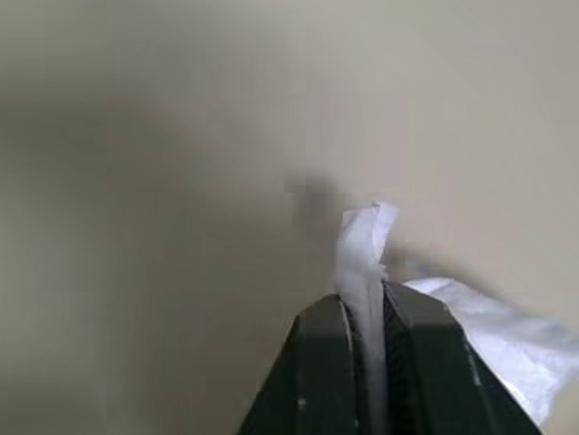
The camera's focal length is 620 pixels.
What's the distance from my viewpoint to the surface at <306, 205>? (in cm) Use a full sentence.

Relative to the camera, the surface at <306, 205> sits at a depth of 13.2 cm.

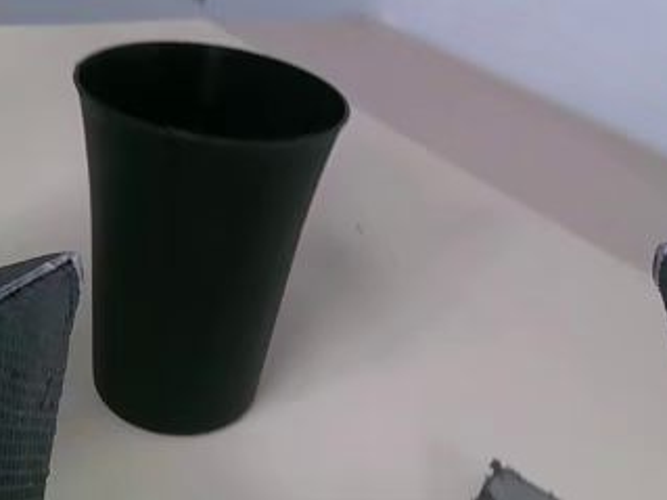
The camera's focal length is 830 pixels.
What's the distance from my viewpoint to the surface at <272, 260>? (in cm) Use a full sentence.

Relative to the camera, the surface at <272, 260> sits at a depth of 25.8 cm.

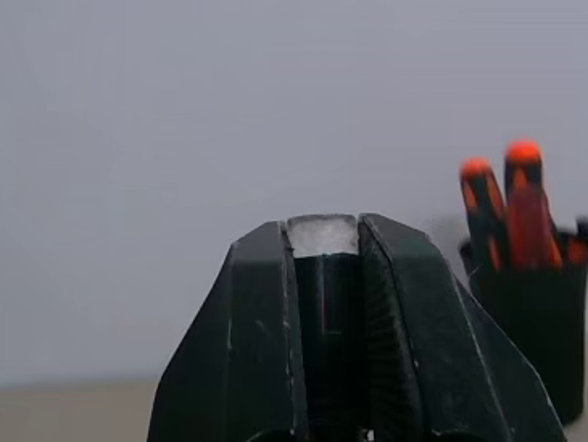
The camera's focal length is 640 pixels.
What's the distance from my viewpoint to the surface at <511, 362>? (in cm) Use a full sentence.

Relative to the camera, the surface at <511, 362> sits at a depth of 6.7 cm.

